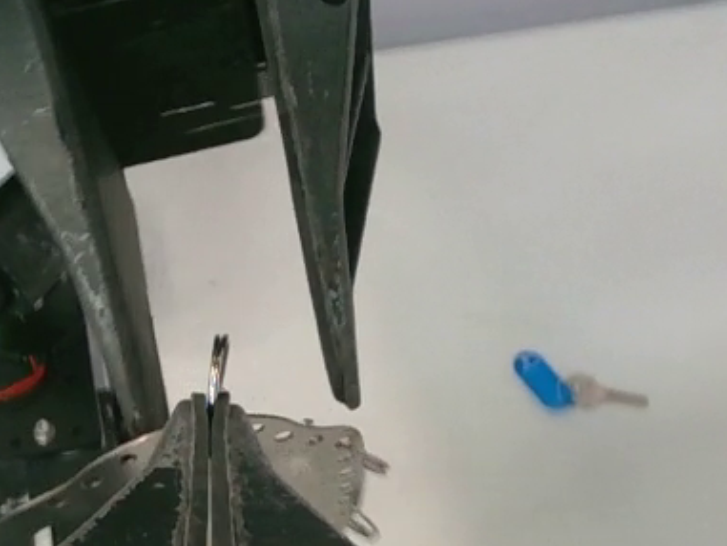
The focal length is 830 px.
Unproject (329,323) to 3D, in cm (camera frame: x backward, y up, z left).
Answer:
(-15.8, -1.0, 0.7)

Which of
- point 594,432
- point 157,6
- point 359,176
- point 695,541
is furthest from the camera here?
point 594,432

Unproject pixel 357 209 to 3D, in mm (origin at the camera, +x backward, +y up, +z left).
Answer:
(-187, 14, 2)

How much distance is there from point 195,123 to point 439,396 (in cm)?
39.7

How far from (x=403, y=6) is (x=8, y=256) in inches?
20.87

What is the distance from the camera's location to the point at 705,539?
0.53m

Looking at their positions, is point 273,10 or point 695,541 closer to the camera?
point 273,10

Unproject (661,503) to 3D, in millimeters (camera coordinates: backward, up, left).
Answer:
(-541, -144, -181)

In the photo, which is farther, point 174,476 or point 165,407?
point 165,407

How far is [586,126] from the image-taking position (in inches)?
29.54

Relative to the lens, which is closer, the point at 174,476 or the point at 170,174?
the point at 174,476

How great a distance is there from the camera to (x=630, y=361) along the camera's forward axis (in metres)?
0.60

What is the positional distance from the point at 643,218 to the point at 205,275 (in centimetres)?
34.6

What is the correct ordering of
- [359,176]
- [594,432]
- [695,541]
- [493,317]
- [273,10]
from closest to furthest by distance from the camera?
[273,10] < [359,176] < [695,541] < [594,432] < [493,317]

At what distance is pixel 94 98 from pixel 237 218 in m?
0.46

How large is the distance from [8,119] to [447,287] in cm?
49.8

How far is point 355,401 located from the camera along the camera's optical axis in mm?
165

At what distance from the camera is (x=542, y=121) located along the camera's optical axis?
750 mm

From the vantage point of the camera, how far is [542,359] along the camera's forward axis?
59.1cm

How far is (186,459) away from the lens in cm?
10.8

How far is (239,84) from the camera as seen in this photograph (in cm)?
19.4

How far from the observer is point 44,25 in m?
0.14

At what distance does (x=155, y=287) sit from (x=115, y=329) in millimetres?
454
